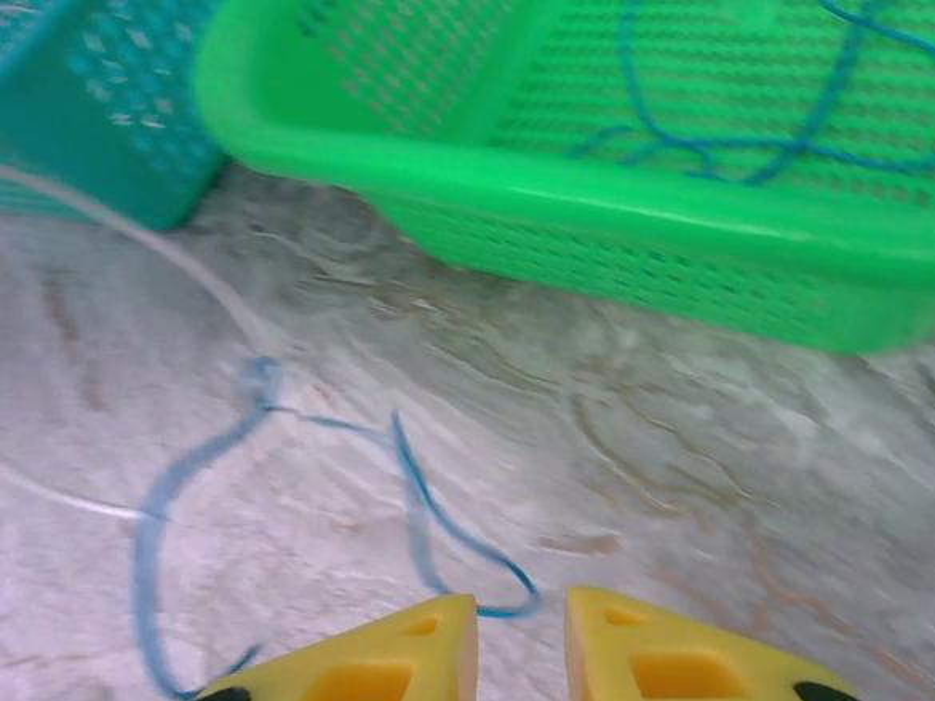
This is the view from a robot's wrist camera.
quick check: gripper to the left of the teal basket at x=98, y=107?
no
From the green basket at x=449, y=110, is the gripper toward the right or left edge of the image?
right
